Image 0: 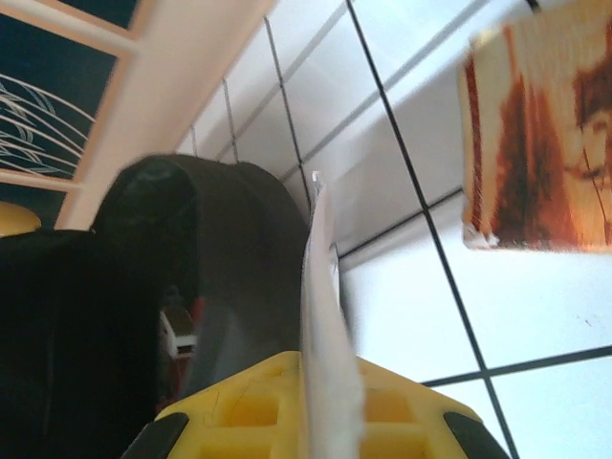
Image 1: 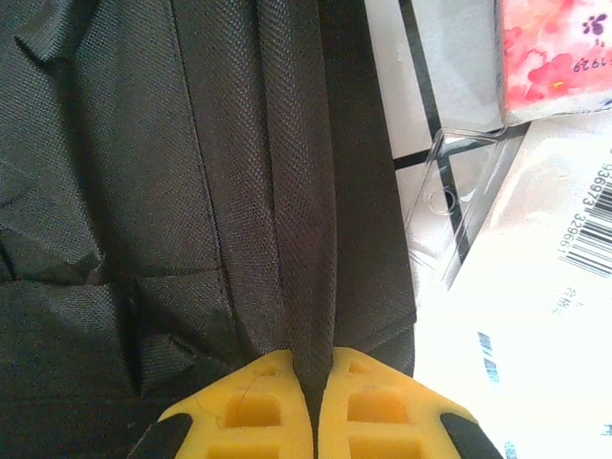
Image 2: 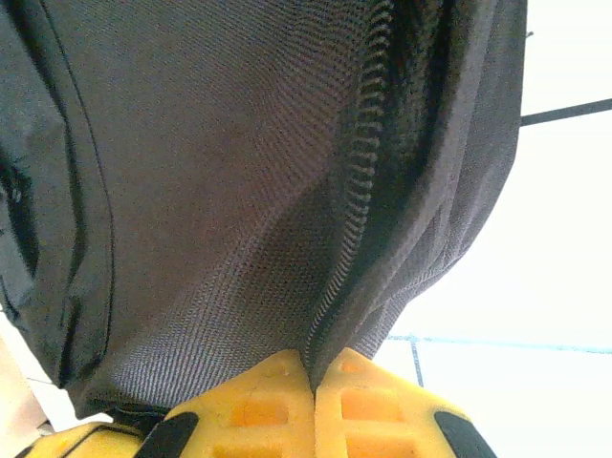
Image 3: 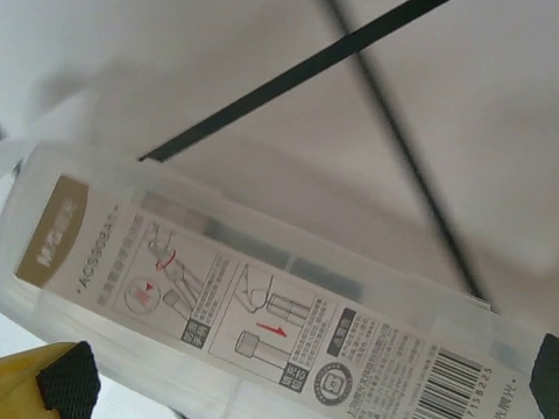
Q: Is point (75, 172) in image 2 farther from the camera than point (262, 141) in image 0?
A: No
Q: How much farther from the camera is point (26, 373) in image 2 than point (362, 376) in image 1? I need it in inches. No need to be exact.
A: 16in
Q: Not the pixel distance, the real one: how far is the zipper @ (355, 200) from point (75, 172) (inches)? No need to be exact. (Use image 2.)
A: 9in
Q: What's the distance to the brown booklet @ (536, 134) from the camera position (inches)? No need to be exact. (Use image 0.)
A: 7in
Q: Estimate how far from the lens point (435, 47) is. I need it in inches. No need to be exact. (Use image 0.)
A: 10in
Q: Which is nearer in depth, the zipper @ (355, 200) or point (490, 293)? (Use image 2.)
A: The zipper @ (355, 200)
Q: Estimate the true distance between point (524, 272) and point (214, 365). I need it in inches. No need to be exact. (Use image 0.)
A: 7in
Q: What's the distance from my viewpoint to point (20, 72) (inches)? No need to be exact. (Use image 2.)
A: 9in
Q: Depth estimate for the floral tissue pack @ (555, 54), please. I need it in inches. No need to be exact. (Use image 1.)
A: 3in
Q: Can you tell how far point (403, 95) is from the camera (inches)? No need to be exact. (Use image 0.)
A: 10in
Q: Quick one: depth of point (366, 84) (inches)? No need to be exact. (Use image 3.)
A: 4in
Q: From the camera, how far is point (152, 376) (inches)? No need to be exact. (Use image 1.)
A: 6in
